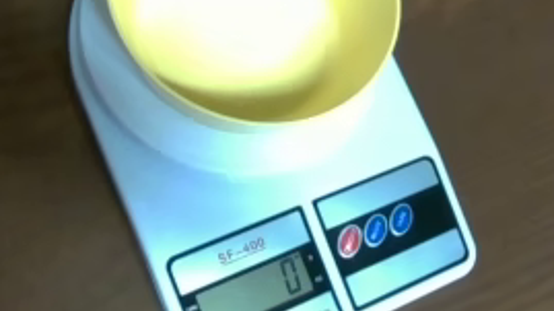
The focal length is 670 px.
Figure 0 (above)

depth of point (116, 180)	11.5 in
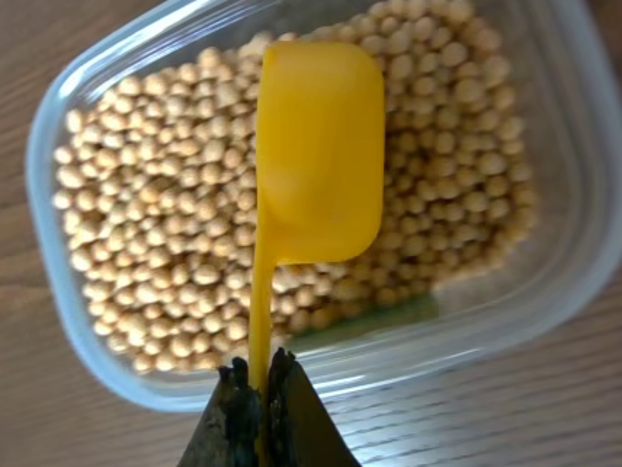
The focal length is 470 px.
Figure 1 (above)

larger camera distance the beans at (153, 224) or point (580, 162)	the beans at (153, 224)
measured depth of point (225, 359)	5.4 in
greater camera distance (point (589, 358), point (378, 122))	point (589, 358)
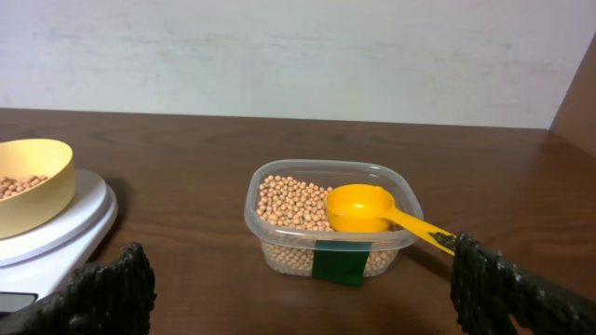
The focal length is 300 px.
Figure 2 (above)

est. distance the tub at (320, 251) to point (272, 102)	15.9 in
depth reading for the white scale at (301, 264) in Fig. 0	11.9 in
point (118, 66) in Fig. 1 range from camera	5.4 in
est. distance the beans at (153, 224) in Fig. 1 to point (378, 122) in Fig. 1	2.9 in
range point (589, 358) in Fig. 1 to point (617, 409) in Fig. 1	0.8 in
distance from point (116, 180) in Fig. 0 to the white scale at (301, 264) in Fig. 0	3.6 in
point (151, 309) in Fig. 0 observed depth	11.7 in
